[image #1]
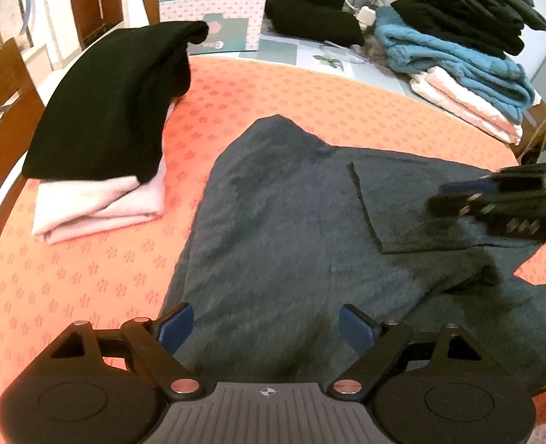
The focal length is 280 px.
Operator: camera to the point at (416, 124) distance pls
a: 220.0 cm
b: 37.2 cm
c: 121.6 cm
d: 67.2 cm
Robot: b
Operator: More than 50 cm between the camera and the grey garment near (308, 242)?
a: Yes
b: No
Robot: b
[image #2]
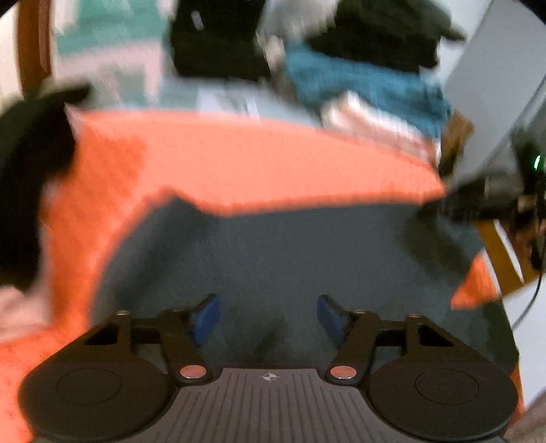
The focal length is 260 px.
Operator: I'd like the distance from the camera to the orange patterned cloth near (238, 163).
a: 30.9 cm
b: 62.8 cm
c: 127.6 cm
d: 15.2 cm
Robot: a
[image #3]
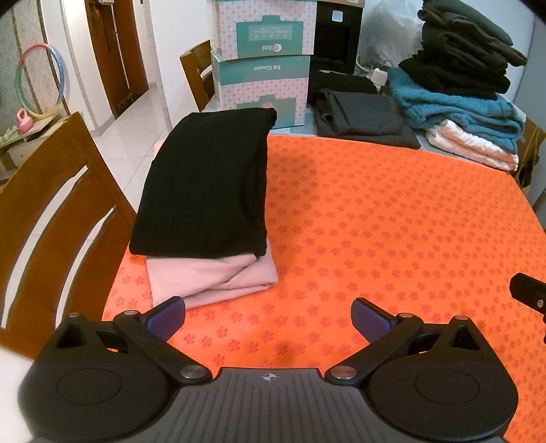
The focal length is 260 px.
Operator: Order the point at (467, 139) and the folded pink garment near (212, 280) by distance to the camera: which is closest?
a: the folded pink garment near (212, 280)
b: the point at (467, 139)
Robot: a
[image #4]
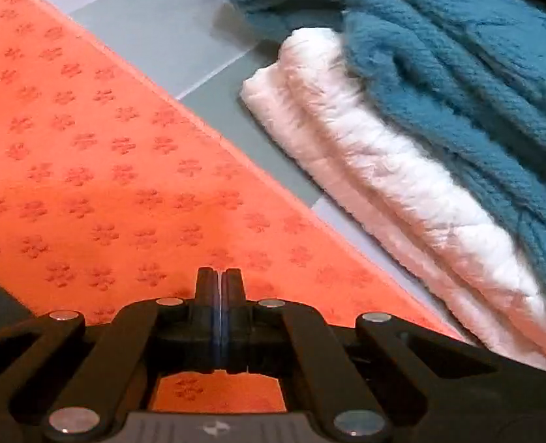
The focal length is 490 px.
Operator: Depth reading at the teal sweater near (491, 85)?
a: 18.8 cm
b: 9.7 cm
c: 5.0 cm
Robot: a
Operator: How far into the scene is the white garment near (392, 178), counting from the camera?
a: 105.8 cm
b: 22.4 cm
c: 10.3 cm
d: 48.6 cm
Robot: b
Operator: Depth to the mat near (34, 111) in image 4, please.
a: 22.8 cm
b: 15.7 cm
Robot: a
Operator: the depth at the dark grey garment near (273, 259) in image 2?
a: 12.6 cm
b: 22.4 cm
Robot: b
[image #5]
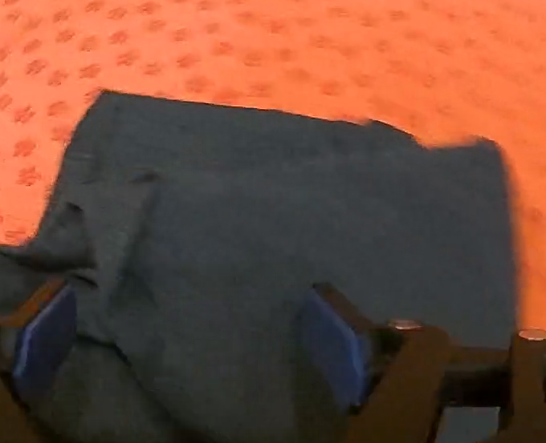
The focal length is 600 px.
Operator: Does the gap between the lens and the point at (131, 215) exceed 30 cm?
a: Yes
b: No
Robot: b
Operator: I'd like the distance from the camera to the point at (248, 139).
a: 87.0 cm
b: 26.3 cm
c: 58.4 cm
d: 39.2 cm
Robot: b
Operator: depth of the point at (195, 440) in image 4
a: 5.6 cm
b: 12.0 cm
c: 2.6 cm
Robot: a
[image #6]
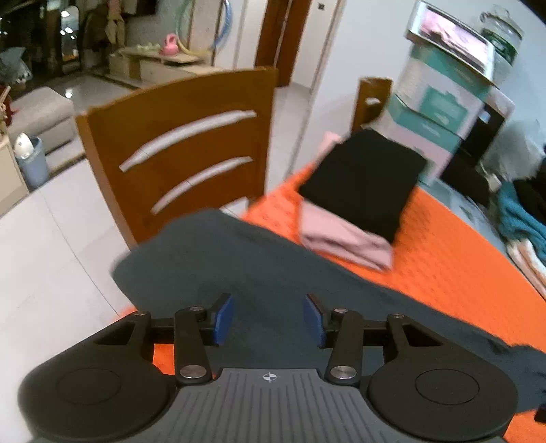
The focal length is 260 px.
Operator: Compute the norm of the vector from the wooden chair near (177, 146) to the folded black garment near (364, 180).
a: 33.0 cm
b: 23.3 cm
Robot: a
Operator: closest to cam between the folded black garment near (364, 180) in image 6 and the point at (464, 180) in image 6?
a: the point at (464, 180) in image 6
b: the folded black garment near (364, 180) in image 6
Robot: b
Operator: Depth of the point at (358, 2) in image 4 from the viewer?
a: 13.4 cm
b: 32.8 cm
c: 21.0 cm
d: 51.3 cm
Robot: c
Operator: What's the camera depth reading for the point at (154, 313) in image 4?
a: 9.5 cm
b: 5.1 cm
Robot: a
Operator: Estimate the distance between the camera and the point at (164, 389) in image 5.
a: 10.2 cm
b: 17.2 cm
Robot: b
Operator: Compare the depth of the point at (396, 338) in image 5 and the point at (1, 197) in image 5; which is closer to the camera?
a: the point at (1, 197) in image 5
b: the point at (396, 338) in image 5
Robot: b
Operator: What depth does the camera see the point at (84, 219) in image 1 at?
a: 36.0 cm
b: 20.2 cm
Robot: b
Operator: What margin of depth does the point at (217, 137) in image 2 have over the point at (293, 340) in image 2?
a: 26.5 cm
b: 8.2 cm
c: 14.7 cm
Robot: c
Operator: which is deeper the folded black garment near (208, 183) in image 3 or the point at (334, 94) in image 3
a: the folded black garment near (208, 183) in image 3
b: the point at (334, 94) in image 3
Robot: b
